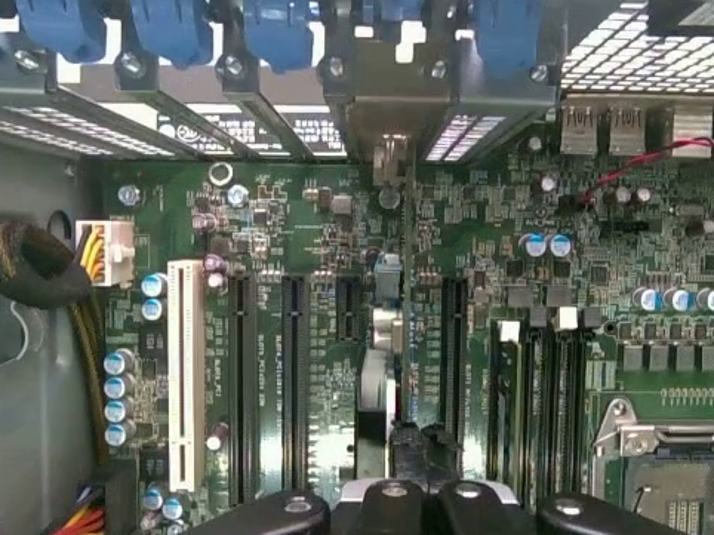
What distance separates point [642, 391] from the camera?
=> I'd say 0.225 m.
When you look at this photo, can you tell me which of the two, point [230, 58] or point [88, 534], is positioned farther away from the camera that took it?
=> That would be point [88, 534].
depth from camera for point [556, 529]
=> Depth: 0.095 m.
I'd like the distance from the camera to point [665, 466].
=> I'd estimate 0.225 m.
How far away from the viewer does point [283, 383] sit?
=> Around 0.231 m.
